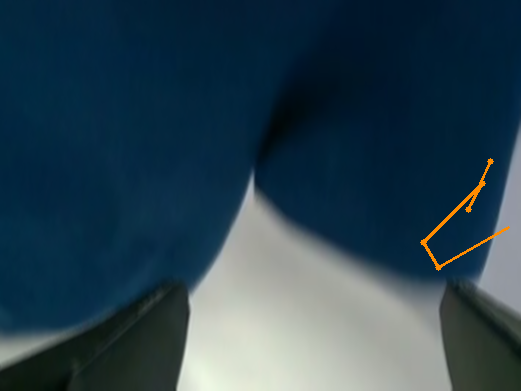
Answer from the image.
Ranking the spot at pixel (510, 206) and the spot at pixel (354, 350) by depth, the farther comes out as the spot at pixel (354, 350).
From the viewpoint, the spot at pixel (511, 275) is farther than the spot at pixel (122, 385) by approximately 54.6 centimeters.
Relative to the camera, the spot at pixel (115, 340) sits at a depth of 10.3 centimeters.
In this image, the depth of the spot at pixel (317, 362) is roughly 68.9 centimeters.
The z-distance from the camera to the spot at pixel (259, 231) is 76.2 centimeters.
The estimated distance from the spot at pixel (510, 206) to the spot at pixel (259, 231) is 31.5 centimeters.
